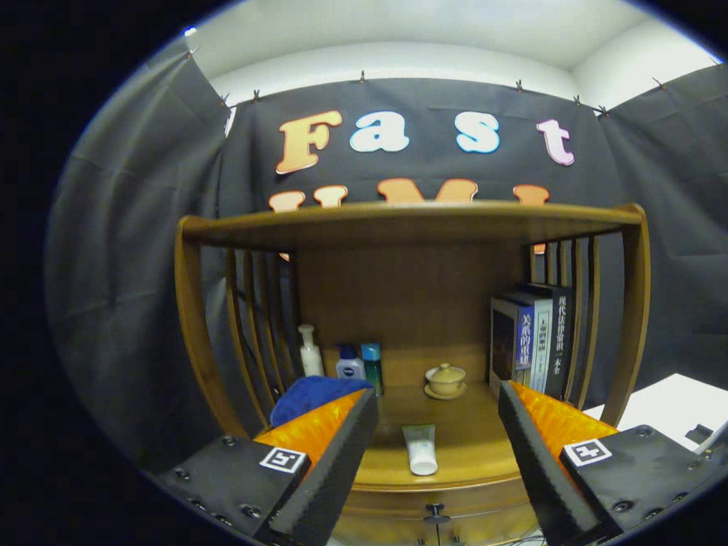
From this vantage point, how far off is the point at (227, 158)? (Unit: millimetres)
1103 mm
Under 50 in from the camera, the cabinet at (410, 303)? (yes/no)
yes
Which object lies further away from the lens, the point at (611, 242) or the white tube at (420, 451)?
the point at (611, 242)
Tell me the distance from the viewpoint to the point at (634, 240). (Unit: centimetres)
20.1 cm
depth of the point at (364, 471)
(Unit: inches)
11.7 in
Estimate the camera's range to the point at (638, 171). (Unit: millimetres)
688 mm
